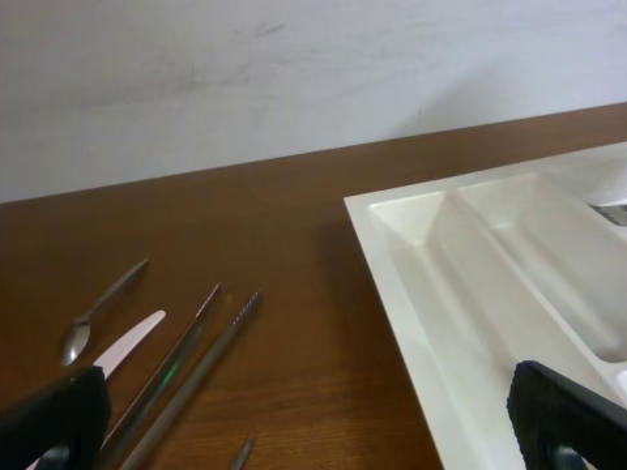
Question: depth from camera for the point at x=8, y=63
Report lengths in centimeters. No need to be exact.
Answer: approx. 54 centimeters

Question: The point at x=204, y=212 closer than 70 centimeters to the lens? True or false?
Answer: true

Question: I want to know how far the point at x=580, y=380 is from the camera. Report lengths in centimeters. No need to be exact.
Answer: approx. 23 centimeters

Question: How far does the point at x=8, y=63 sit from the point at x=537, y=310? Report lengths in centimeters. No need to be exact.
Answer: approx. 66 centimeters

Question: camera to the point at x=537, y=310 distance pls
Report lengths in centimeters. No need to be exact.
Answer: approx. 27 centimeters

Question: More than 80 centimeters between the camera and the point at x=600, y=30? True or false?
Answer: false

